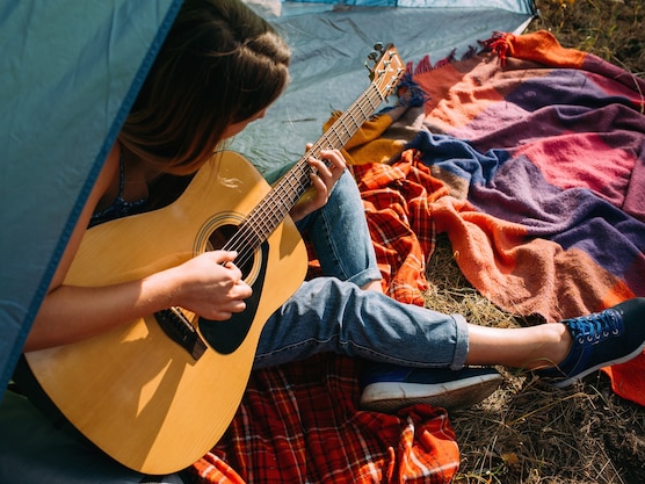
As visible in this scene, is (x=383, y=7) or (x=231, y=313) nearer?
(x=231, y=313)

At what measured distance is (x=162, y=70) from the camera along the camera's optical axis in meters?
1.03

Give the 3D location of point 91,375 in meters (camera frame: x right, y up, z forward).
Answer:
(-0.37, -0.21, 1.08)

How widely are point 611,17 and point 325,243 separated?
6.05 ft

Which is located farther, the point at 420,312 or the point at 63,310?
the point at 420,312

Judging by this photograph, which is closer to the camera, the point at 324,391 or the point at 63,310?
the point at 63,310

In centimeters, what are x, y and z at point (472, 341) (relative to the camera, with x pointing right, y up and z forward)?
(33, -22, 148)

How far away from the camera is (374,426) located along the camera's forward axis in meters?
1.46

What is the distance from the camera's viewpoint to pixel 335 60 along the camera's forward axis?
2.35 metres

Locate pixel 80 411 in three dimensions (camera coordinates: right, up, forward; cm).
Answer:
(-38, -26, 106)

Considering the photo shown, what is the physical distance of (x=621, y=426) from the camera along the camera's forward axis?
5.18ft

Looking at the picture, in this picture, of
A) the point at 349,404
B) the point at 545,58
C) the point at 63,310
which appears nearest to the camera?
the point at 63,310

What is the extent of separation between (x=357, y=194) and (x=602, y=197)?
805mm

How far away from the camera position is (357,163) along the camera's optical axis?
6.75 ft

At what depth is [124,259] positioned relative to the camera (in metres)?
1.17

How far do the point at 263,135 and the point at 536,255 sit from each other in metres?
0.87

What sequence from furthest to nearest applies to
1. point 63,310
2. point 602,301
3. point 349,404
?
point 602,301
point 349,404
point 63,310

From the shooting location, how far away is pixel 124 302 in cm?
108

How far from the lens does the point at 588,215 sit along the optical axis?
1.97 m

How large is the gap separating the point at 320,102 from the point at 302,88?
9 cm

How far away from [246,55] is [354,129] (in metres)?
0.61

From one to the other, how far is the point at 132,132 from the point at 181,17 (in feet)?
0.63

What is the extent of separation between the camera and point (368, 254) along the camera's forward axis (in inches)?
64.2
